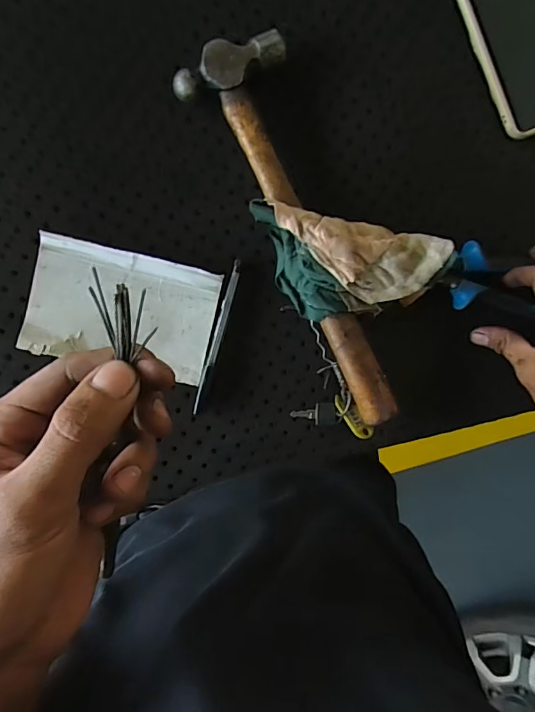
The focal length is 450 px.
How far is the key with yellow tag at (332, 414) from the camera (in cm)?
40.4
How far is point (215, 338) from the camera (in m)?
0.388
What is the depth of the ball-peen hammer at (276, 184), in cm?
38.0
